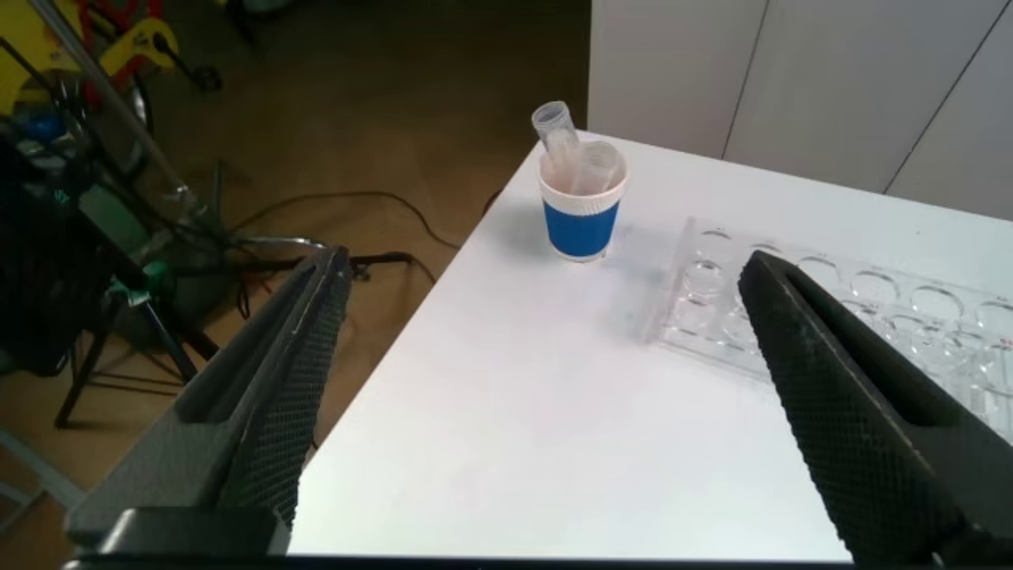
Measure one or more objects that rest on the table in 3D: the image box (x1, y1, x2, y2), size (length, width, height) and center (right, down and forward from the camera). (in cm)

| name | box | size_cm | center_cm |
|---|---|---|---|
| blue and white paper cup | [538, 155, 628, 263] | [6.9, 3.5, 8.1] | [6.8, -5.4, 46.4] |

